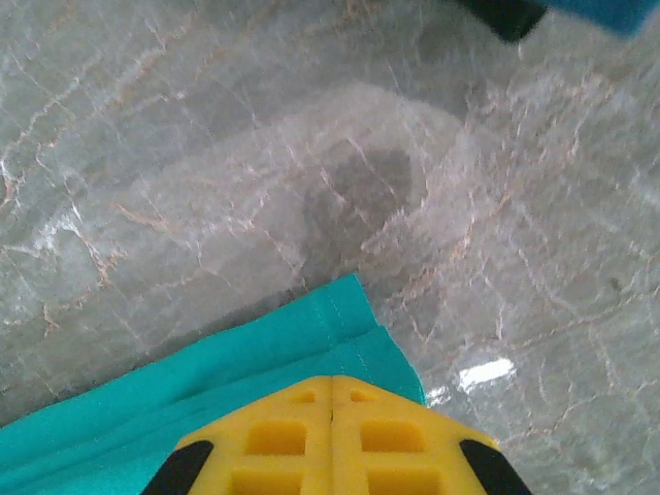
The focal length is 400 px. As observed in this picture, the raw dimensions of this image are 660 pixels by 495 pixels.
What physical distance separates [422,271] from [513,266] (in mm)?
32

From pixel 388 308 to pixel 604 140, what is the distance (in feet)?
0.30

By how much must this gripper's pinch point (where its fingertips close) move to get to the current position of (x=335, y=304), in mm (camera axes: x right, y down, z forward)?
(0, -13, 52)

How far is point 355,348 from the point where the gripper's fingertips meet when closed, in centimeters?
5.0

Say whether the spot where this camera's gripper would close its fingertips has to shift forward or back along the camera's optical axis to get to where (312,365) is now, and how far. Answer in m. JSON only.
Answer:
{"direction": "forward", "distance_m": 0.050}

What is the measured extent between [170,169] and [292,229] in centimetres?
4.9

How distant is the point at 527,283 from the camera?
14.1 centimetres

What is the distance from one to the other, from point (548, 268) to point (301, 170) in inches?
3.66

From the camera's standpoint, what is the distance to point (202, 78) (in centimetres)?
14.0

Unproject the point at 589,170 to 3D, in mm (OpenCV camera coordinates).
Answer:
(86, -25, 134)

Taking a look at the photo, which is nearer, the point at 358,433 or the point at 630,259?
the point at 358,433

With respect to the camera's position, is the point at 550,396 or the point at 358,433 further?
the point at 550,396

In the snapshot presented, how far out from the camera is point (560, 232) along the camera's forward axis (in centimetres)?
13.8

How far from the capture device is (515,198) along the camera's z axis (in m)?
0.14

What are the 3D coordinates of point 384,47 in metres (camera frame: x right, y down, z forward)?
(0.017, -0.065, 0.134)

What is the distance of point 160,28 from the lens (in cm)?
13.9

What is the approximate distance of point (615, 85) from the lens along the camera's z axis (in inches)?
5.10

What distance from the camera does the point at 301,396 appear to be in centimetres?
8.0

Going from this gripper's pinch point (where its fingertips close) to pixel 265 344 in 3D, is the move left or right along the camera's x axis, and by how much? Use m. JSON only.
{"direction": "left", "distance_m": 0.026}

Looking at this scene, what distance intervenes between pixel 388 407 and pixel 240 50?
123 millimetres

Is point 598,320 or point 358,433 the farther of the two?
point 598,320

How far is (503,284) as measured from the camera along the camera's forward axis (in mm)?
142

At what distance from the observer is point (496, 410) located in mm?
149

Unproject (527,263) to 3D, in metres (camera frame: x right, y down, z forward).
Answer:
(0.068, 0.007, 0.140)

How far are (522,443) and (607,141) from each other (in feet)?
0.37
